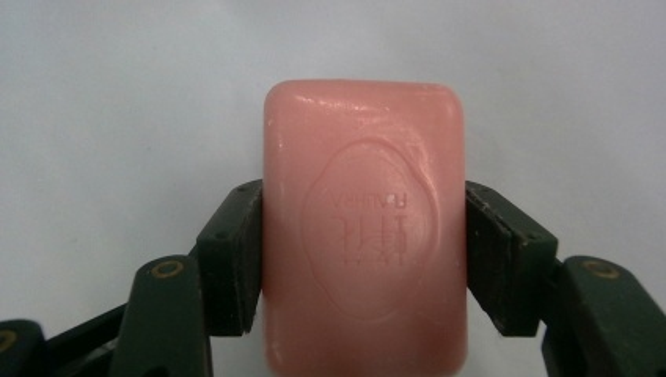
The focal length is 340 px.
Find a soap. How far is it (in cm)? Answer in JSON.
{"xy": [363, 275], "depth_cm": 8.0}
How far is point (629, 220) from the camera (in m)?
0.126
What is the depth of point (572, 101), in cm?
13.3
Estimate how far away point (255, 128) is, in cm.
13.0
